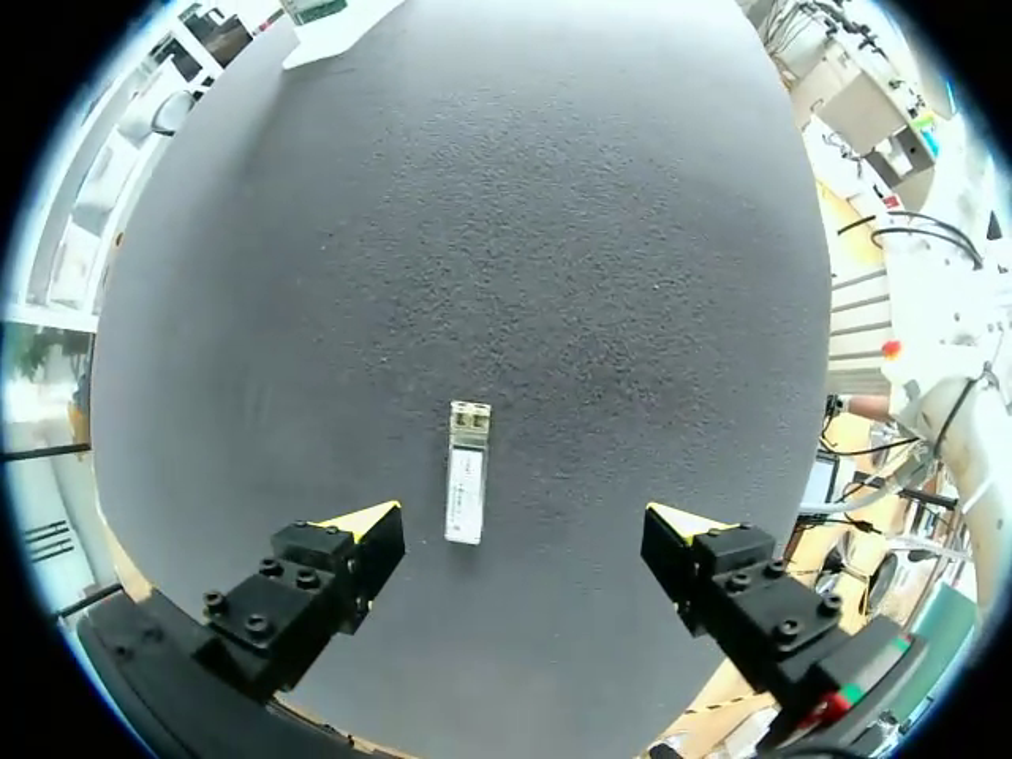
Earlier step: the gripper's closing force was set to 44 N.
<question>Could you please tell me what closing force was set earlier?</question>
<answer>44 N</answer>
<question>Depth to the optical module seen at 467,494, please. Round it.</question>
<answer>12cm</answer>
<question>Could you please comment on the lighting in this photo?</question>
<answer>The scene is brightly lit, with some overexposed areas near the edges.</answer>
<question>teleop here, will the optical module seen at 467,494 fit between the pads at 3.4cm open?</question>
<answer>yes</answer>
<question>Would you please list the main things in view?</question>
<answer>A slim silver module, two black gripper fingers, a dark grey work surface, cables and a white robot arm-like machine at the right.</answer>
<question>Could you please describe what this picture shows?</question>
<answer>A wide-angle view looks down past two black gripper fingers at a slim silver module with a white label lying on a dark grey surface, with a cluttered workspace around the edges.</answer>
